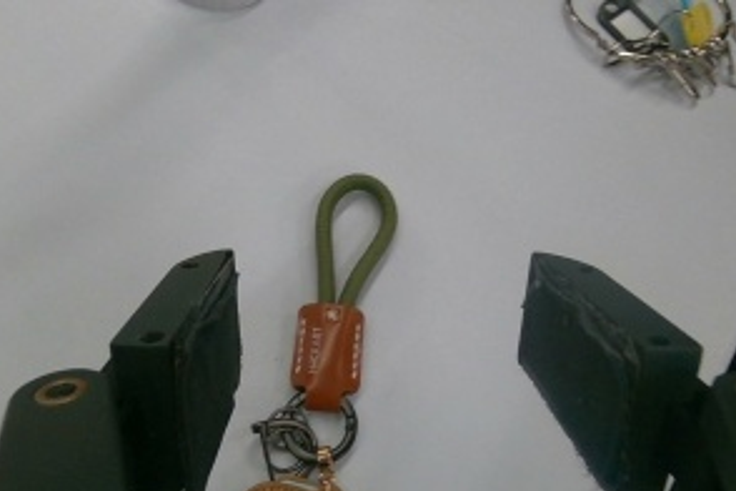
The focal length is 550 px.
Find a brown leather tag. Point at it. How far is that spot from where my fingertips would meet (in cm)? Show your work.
Where the fingertips would meet: at (372, 277), depth ≈ 10.8 cm
Brown leather tag: at (326, 354), depth ≈ 20.0 cm
Forward = object depth − fingertip depth = 20.0 − 10.8 = 9.2 cm
Right of the fingertips ≈ -1.3 cm
Down from the fingertips ≈ 2.4 cm
Total distance = √(forward² + right² + down²) = √(9.2² + (-1.3)² + 2.4²) = 9.6 cm
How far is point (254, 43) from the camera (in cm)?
26.7
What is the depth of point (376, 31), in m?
0.283
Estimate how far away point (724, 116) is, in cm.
29.9
